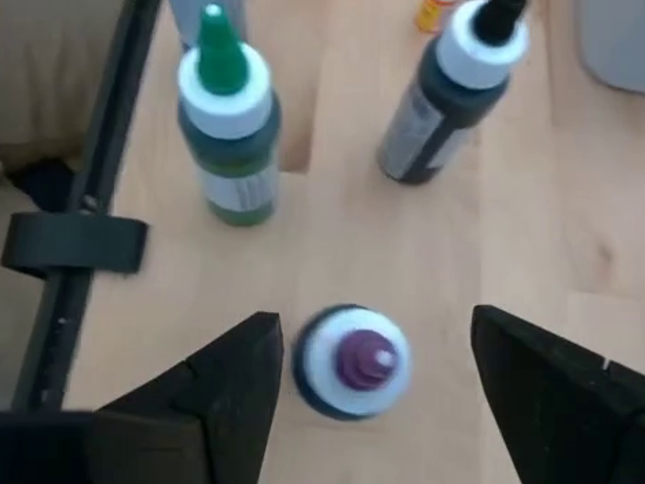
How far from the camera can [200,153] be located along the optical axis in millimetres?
150

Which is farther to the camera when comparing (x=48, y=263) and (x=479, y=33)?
(x=48, y=263)

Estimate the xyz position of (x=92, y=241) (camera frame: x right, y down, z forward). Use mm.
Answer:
(-101, 0, 202)

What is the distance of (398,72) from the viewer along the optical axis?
25.8 centimetres

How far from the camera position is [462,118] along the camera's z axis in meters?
0.170

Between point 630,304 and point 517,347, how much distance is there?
0.196 meters

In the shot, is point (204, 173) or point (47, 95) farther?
point (47, 95)

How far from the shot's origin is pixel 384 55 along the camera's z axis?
260 mm

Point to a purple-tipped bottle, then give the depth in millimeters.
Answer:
(354, 358), 108 millimeters

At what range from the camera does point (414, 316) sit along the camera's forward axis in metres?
0.218

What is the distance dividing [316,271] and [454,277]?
0.230 feet

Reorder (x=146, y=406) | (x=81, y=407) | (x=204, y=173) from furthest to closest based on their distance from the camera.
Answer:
1. (x=81, y=407)
2. (x=204, y=173)
3. (x=146, y=406)

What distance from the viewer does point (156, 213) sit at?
0.713ft

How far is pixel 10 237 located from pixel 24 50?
38.3 centimetres

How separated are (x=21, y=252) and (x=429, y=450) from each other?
0.656 feet

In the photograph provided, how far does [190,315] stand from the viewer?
8.09 inches

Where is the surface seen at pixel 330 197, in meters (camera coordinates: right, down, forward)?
(0.004, -0.023, 0.230)

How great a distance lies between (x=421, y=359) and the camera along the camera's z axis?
0.212m
